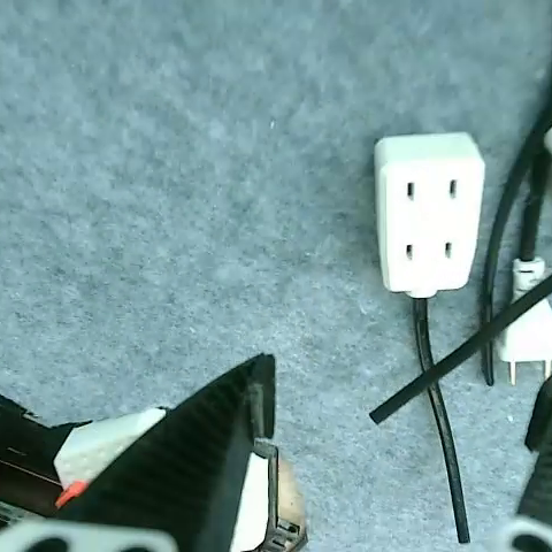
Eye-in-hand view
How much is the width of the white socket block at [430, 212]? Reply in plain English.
The width of the white socket block at [430, 212] is 1.2 inches.
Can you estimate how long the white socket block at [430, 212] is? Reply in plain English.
Along its longest axis, the white socket block at [430, 212] measures 2.0 inches.
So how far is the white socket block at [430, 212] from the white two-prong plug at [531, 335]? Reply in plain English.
The distance from the white socket block at [430, 212] to the white two-prong plug at [531, 335] is 2.7 inches.
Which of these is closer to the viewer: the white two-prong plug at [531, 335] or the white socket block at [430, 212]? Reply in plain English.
In this photo, of the white two-prong plug at [531, 335] and the white socket block at [430, 212], the one closer to the camera is the white socket block.
